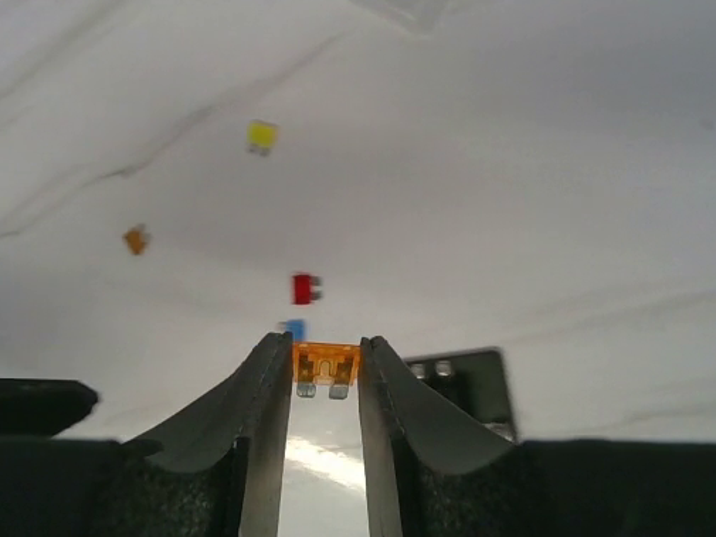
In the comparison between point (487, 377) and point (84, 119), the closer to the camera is point (487, 377).
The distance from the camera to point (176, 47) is 0.40 metres.
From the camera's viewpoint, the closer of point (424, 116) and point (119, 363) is point (424, 116).
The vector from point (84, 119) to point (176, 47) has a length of 0.11 metres.
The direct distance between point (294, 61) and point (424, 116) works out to 0.10 metres.
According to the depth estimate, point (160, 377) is 0.40 metres from the camera.
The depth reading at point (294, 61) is 0.35 metres.
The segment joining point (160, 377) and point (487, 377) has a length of 0.24 metres.
